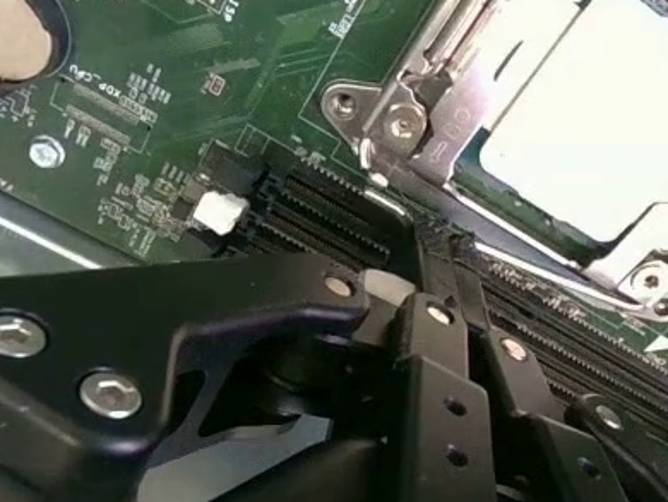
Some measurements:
Operator: I need to know if pixel column 29, row 43 is closer than 30 cm to the camera.
Robot: yes
Operator: Pixel column 435, row 273 nearer to the lens than pixel column 125, row 415?
Robot: no
Operator: Need depth of pixel column 238, row 235 from the camera. In centimeters, please.
Robot: Somewhere near 15.9 cm.
Operator: depth of pixel column 393, row 41
In centimeters, please.
Robot: Around 14.2 cm.
